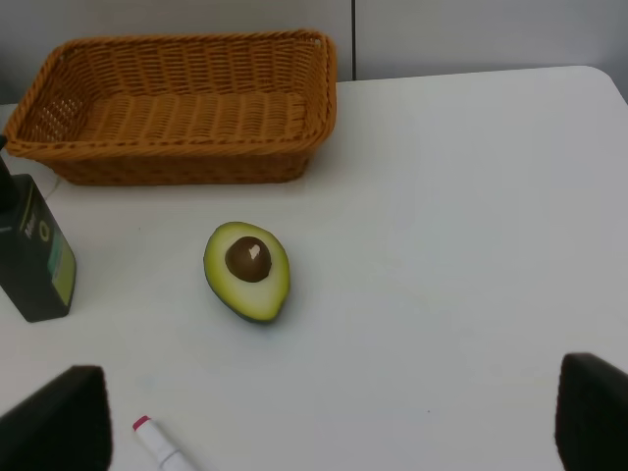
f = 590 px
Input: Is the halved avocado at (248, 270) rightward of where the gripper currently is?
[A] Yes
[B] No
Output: B
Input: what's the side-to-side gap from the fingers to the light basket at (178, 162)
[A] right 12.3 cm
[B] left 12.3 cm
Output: B
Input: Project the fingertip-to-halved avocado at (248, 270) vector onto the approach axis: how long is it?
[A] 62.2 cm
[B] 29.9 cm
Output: B
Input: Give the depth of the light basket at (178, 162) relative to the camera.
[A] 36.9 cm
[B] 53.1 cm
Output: B
